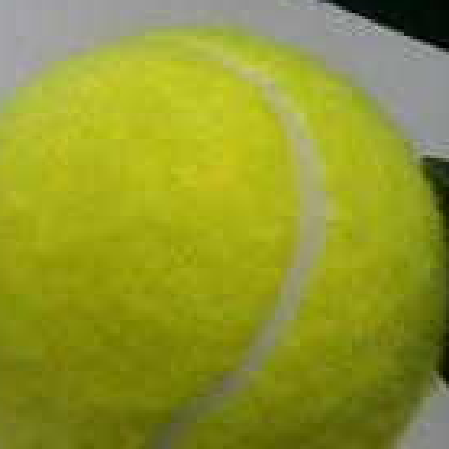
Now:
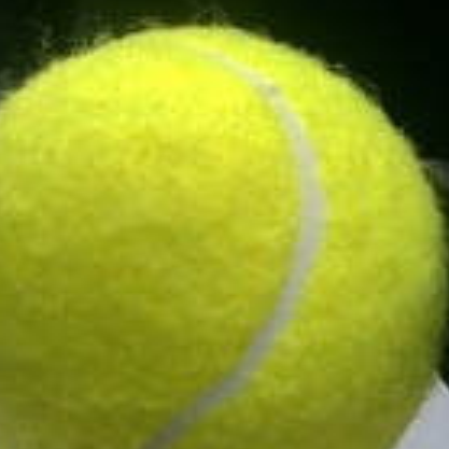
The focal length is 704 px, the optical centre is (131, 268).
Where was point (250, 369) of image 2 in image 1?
moved
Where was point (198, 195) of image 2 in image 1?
moved
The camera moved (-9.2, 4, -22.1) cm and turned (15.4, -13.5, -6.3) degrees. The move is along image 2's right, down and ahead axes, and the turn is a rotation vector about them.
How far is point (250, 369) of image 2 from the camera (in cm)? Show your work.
In image 1: it moved, so can't triangulate
Depth by eye ≈ 7.5 cm
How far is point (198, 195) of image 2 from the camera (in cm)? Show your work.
In image 1: it moved, so can't triangulate
Depth by eye ≈ 7.5 cm
